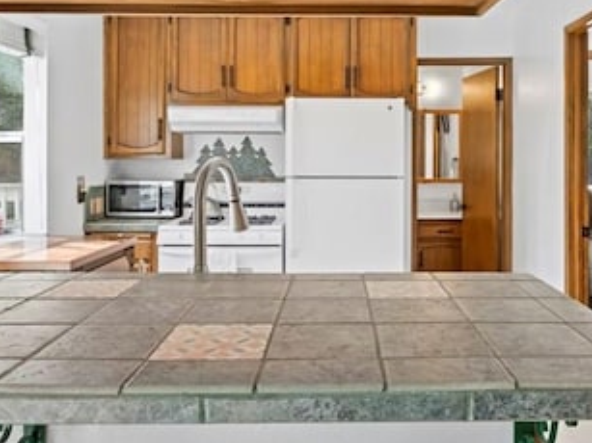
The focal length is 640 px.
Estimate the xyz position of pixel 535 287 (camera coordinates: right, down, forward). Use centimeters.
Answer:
(54, 15, 144)

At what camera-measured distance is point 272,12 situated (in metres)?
1.53

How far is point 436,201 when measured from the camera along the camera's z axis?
18.3 feet

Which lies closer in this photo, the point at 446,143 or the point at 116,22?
the point at 116,22

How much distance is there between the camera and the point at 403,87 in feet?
12.7

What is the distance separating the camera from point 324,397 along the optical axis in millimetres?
848

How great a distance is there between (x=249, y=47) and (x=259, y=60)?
0.34 feet

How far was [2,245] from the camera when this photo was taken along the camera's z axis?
311cm

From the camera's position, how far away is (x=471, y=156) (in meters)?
5.25

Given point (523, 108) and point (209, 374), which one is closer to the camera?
point (209, 374)

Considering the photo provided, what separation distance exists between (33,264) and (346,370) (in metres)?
1.98

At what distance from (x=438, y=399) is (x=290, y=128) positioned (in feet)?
9.66

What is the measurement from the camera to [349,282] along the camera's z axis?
1532 millimetres

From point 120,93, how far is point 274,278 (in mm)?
2920

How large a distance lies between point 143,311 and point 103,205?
3152mm

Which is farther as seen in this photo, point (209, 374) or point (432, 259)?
point (432, 259)

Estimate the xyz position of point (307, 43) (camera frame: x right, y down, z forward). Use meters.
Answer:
(0.08, -1.11, 3.90)

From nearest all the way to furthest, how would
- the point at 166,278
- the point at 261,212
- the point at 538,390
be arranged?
1. the point at 538,390
2. the point at 166,278
3. the point at 261,212

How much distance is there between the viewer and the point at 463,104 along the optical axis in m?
5.38

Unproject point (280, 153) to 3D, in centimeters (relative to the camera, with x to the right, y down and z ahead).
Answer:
(-10, -48, 442)

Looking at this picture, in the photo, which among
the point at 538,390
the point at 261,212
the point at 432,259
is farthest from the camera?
the point at 432,259

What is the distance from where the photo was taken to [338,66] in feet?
12.8

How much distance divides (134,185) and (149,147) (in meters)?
0.28
